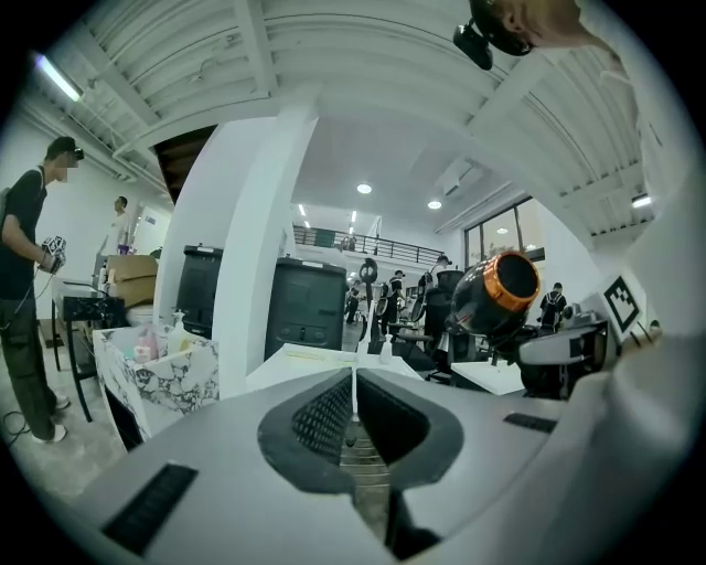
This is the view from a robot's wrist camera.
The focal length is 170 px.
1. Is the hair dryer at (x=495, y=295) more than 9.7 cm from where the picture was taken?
yes
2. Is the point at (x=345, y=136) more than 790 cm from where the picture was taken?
no
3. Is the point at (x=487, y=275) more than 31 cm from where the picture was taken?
no
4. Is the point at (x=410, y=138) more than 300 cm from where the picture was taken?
yes
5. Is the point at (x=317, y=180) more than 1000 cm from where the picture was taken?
no
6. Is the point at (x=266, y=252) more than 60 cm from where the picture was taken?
yes
